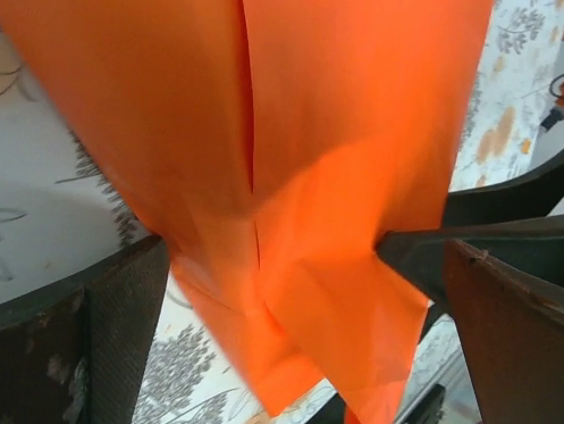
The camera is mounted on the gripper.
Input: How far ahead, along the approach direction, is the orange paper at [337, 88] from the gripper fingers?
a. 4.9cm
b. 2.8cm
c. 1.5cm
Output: a.
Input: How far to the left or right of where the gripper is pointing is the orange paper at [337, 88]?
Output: right by 1.2cm
